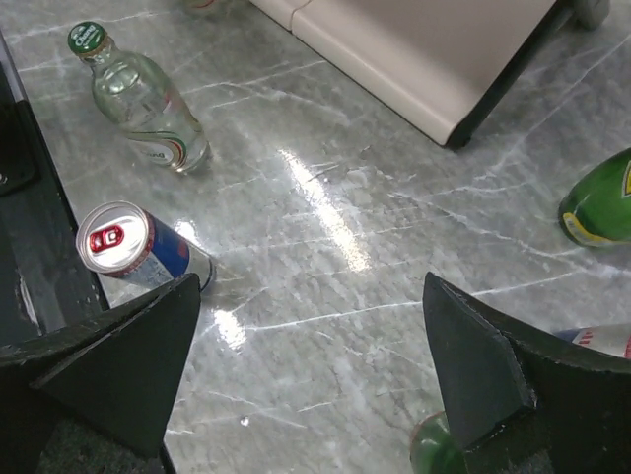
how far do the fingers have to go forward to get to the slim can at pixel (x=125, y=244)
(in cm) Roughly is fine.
8 cm.

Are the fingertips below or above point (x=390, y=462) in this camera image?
Above.

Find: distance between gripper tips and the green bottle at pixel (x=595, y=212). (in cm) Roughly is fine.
29 cm.

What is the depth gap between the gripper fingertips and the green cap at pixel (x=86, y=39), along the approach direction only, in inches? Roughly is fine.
8 in.

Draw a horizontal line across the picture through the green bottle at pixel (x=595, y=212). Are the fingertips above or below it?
Below.

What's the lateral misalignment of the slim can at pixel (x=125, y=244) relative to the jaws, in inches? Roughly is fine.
Left 5 in.

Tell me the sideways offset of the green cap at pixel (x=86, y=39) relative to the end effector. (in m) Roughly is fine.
Left 0.16 m.

